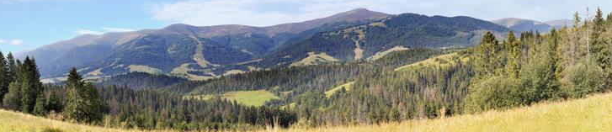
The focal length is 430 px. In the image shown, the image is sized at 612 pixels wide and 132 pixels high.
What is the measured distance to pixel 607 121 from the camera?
1224 cm

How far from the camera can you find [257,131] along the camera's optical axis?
17.1 meters

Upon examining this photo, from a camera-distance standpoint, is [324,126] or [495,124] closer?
[495,124]

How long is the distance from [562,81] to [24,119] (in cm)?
8292

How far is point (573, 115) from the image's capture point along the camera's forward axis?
13.6 m

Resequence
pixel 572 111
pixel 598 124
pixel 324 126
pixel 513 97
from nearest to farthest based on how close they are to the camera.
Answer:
1. pixel 598 124
2. pixel 572 111
3. pixel 324 126
4. pixel 513 97

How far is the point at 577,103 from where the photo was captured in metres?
16.5

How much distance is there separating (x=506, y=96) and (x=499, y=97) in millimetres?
1093

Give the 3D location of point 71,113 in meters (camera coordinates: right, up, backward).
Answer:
(-41.30, -8.28, -76.20)

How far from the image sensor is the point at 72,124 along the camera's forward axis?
77.6 feet

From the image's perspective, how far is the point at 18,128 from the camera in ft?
55.9

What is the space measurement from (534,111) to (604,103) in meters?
2.15

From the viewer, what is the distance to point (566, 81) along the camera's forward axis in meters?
75.3

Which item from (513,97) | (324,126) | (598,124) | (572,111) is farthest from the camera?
(513,97)

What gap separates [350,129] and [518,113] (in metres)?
6.28

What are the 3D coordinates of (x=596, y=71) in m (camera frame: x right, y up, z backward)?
(49.64, -0.85, -74.12)

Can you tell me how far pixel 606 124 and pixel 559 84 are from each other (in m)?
75.1

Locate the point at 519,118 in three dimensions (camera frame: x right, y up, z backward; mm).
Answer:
(7201, -1756, -14612)

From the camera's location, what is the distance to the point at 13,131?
16.4 m

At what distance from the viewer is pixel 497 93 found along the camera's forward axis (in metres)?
68.4

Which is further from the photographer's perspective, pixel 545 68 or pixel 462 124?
pixel 545 68

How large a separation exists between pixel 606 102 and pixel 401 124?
694cm
